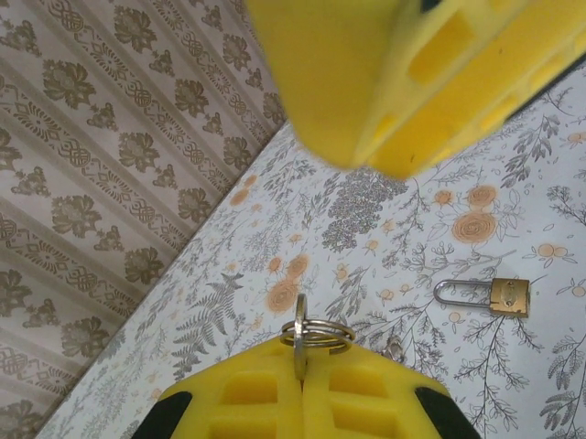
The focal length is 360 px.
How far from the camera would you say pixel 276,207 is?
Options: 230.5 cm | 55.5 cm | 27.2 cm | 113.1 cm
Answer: 55.5 cm
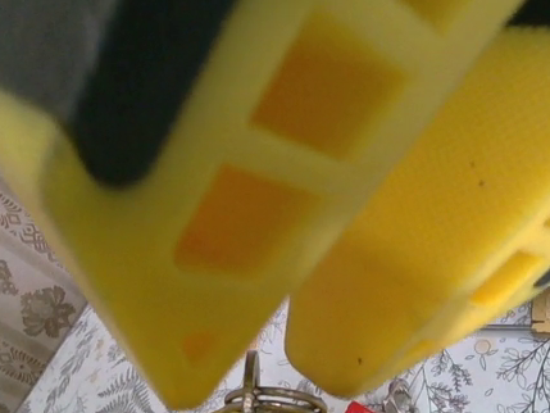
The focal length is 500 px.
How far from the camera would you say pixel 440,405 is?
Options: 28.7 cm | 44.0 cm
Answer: 28.7 cm
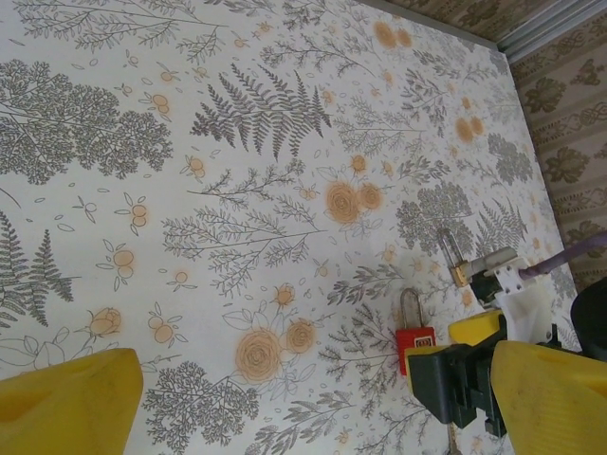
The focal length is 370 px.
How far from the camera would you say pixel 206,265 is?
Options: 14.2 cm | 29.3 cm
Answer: 29.3 cm
